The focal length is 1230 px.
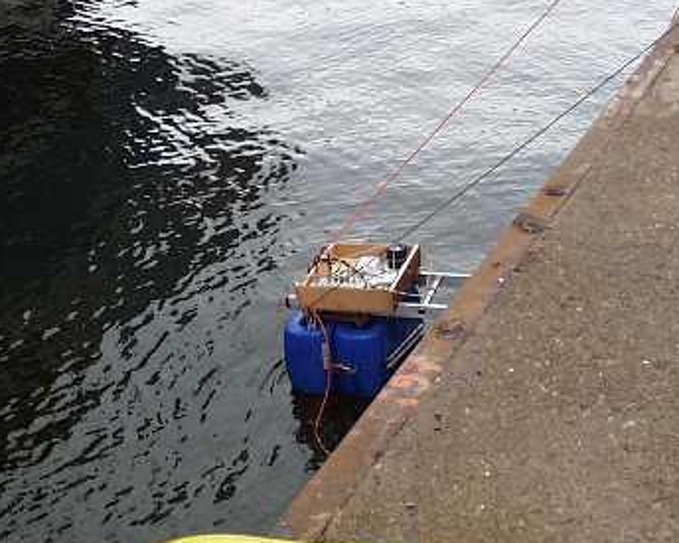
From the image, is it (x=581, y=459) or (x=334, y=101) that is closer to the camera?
(x=581, y=459)

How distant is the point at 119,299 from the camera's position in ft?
19.9

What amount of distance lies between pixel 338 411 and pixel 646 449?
1945mm

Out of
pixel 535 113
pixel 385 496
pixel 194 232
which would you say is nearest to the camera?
pixel 385 496

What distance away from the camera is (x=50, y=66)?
353 inches

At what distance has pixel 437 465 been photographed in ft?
11.2

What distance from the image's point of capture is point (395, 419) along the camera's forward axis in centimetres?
358

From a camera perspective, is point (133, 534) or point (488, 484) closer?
point (488, 484)

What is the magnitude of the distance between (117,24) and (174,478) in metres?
5.66

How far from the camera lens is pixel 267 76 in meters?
8.64

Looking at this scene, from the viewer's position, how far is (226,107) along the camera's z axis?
8196mm

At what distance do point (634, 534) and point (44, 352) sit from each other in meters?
3.30

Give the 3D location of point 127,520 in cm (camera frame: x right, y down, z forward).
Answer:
(-80, 93, 463)

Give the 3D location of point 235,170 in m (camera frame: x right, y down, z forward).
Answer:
(-0.62, -0.60, 7.33)

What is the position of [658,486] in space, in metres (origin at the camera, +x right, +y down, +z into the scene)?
(0.85, 0.57, 3.29)

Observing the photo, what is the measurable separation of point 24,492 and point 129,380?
807 mm

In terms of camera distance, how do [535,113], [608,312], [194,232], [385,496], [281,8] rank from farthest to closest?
1. [281,8]
2. [535,113]
3. [194,232]
4. [608,312]
5. [385,496]

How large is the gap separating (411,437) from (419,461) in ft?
0.35

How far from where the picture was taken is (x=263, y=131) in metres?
7.80

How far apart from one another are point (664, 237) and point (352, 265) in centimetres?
136

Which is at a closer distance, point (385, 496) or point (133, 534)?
point (385, 496)

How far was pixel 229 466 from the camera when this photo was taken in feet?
16.1

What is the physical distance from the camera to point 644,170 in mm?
4926
